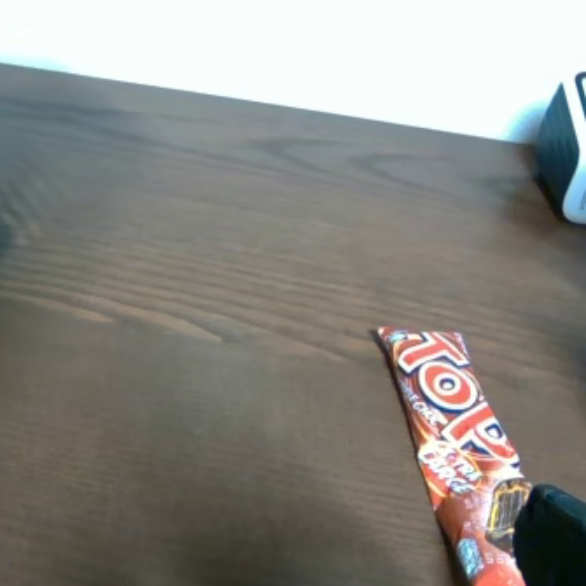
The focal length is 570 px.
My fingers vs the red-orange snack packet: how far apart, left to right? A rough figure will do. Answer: 10 centimetres to the right, more or less.
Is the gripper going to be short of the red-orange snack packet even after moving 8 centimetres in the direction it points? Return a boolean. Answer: true
